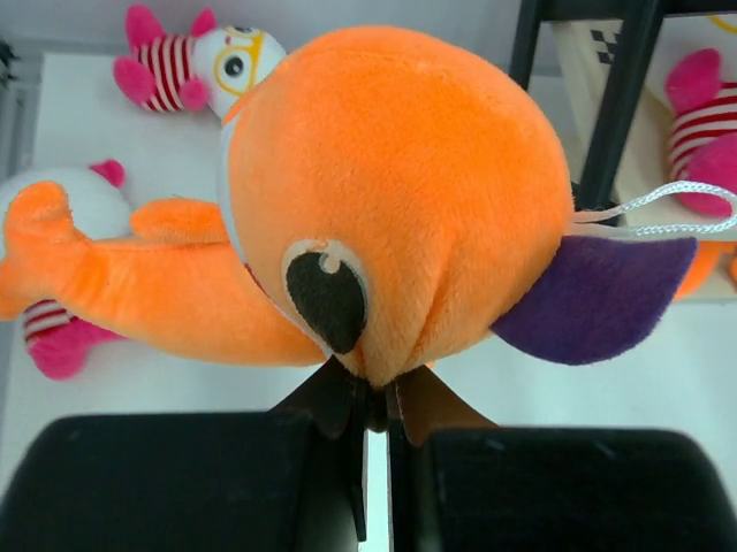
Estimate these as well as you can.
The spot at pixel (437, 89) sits 84 mm from the camera.
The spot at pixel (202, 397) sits 443 mm from the camera.
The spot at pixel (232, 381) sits 453 mm from the camera.
